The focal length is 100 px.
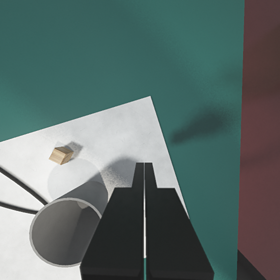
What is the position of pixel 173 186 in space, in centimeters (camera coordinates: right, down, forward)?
(7.3, 10.2, 21.9)

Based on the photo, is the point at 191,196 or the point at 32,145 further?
the point at 191,196

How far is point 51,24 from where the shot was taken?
189 millimetres

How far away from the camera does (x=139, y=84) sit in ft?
0.680

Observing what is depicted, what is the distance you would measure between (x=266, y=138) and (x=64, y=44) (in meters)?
1.597

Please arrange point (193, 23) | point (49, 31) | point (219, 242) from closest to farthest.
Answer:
point (49, 31) < point (193, 23) < point (219, 242)

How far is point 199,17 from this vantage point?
0.213 meters

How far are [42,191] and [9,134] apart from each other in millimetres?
127

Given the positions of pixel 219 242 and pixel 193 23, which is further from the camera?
pixel 219 242

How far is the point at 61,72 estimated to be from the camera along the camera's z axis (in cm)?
19.4

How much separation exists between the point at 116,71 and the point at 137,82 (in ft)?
0.154

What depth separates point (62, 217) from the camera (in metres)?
0.165

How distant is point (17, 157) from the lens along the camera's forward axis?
190 millimetres

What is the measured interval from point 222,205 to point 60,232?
32.6 cm

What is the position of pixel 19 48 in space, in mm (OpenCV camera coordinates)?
(-226, -172, 186)

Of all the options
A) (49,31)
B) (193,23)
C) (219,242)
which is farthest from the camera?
(219,242)

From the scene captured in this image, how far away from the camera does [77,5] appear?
0.630 ft

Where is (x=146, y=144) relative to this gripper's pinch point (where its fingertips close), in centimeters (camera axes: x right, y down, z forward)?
(0.8, -3.0, 7.9)

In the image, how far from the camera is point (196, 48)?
0.215 m

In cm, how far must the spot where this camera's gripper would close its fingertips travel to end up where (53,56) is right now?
27.2

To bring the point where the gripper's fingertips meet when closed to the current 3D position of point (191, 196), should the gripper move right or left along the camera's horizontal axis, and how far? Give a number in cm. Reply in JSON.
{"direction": "right", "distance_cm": 11.2}

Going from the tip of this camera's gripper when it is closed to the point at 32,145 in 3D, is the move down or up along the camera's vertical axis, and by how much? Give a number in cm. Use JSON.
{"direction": "up", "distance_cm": 2.9}

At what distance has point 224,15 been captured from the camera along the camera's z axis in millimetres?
217

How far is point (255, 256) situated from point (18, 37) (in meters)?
2.122

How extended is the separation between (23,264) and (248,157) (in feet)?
4.892

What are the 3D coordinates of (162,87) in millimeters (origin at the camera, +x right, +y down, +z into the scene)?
(48, -111, 212)
